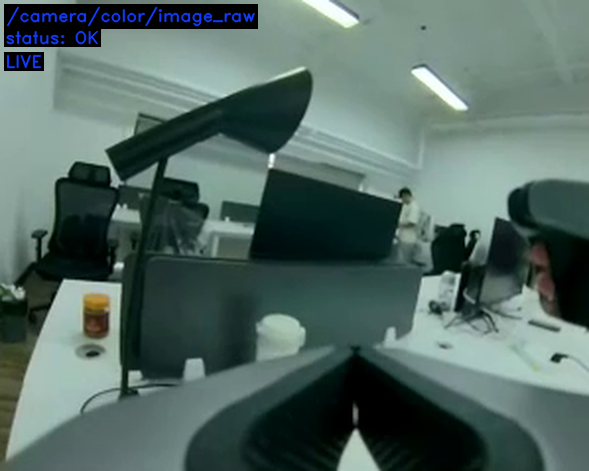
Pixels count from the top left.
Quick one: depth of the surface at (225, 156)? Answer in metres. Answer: 3.73 meters.
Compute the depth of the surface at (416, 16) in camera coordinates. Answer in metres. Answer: 2.65 meters.
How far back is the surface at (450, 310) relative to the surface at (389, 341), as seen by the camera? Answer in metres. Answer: 0.38 meters.
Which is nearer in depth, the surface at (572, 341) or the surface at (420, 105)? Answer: The surface at (572, 341).
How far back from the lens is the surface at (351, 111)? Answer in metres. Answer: 4.42 meters.
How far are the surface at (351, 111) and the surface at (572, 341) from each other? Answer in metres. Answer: 4.31 meters.
